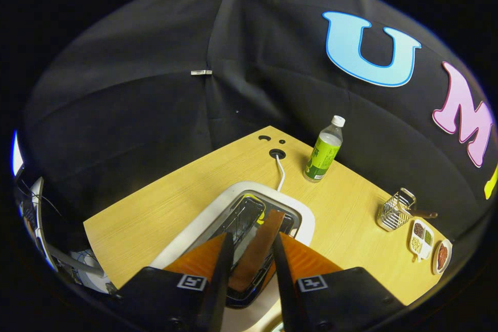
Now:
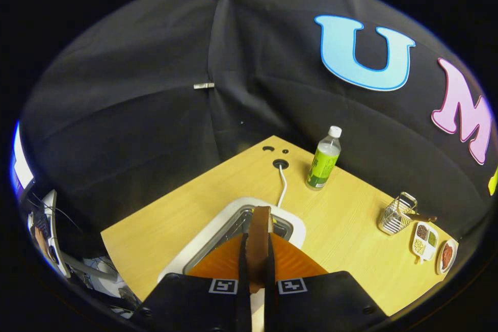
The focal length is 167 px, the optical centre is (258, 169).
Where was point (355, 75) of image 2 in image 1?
[359, 70]
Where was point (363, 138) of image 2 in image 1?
[362, 133]
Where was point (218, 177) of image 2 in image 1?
[211, 164]
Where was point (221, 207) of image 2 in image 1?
[214, 196]
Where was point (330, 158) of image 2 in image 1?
[331, 148]
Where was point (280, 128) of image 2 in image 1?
[277, 118]
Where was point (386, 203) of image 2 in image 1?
[383, 199]
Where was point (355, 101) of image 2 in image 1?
[357, 95]
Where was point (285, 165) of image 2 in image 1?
[282, 155]
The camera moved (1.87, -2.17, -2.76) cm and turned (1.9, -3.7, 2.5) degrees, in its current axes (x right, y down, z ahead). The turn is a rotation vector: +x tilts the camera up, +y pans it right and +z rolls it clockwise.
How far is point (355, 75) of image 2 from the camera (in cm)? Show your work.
In image 1: (359, 70)
Lens distortion: too large to triangulate
Depth by eye ~ 38.0 cm
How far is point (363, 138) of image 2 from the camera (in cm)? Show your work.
In image 1: (362, 133)
Lens distortion: too large to triangulate
Depth by eye ~ 49.2 cm
